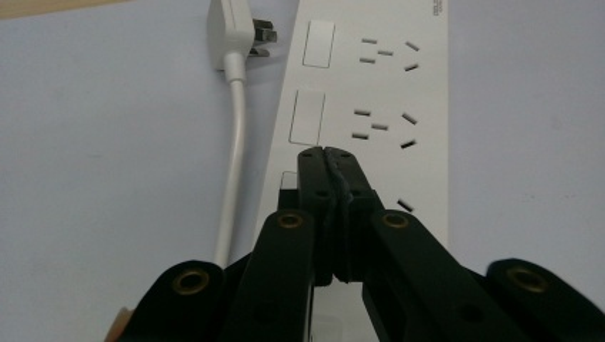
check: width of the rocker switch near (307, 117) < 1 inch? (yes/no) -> Yes.
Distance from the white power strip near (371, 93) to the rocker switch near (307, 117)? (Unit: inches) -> 1.4 inches.
